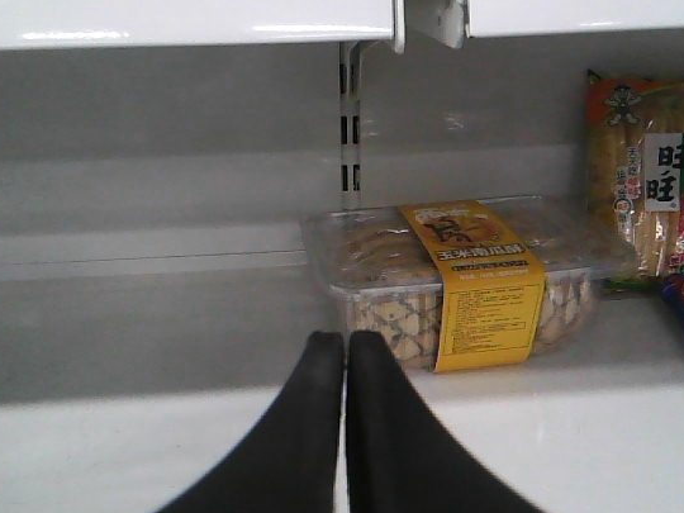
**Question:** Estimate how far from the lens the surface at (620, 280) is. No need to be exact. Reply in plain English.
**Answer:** Looks like 58 cm.

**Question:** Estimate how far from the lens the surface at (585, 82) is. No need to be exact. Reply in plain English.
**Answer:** It's about 60 cm away.

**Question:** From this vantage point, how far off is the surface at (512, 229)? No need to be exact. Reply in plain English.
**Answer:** Looks like 51 cm.

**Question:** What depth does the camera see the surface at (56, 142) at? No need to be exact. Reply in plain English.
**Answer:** It's 60 cm away.

